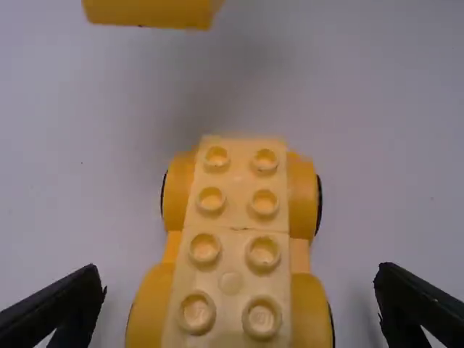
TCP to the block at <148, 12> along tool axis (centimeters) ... 1.4
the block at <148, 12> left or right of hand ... left
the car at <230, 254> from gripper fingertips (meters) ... 0.020
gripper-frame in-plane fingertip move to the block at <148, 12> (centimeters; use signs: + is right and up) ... [-2.4, 7.9]
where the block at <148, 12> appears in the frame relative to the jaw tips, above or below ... above
